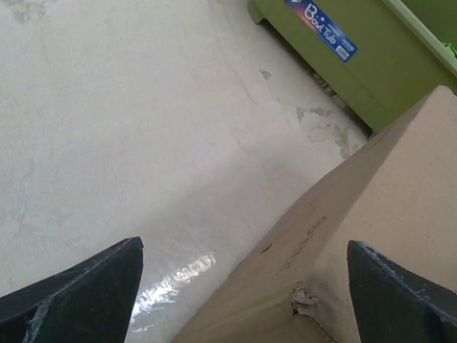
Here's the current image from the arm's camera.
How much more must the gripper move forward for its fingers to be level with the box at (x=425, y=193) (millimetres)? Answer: Roughly 66mm.
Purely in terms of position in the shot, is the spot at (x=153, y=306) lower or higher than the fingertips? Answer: The spot at (x=153, y=306) is lower in the shot.
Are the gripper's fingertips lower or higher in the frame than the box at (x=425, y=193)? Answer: In the frame, the gripper's fingertips appear lower than the box at (x=425, y=193).
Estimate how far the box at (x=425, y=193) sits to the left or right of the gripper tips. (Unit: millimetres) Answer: Just about 106mm right.
